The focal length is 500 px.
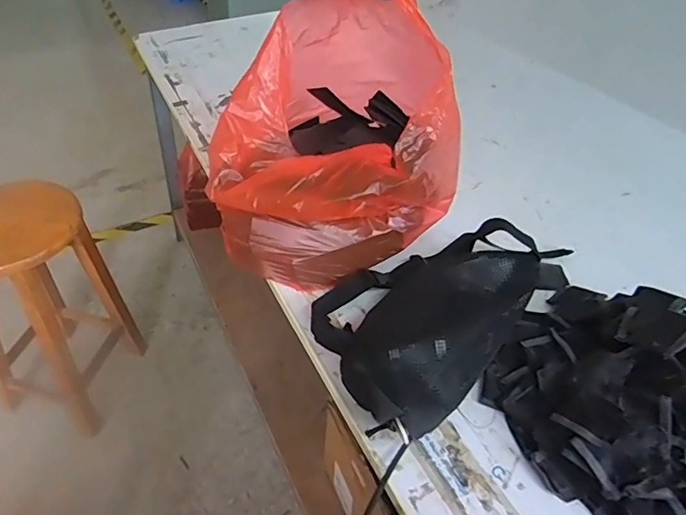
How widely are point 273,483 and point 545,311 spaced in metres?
0.854

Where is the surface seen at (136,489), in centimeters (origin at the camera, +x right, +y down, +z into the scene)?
(-51.5, 56.9, 123.7)

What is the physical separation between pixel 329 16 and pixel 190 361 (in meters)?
1.124

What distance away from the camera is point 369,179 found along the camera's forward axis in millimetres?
592

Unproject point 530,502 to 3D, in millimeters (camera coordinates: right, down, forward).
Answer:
(171, 227, 529)

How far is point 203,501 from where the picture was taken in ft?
3.991

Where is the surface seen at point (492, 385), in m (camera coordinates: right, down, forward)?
(0.160, 0.138, 0.604)

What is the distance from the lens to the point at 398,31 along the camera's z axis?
72.2 centimetres

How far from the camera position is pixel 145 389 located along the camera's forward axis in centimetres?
143.8

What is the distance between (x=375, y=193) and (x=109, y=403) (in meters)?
1.194

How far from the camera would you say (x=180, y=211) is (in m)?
1.661

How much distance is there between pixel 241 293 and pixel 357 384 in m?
0.928

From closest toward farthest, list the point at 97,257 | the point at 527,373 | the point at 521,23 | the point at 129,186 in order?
the point at 527,373 < the point at 97,257 < the point at 521,23 < the point at 129,186

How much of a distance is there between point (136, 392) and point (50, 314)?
19.66 inches

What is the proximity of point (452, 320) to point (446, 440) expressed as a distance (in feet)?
0.600

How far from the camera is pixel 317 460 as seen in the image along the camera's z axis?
1205mm

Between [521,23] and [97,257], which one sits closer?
[97,257]

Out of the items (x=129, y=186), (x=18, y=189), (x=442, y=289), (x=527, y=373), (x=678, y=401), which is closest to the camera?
(x=678, y=401)

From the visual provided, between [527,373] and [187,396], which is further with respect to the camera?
[187,396]

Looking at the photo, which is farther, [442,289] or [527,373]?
[442,289]

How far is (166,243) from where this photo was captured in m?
1.835

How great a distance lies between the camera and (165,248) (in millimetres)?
1828

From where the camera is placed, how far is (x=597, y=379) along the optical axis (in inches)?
22.00
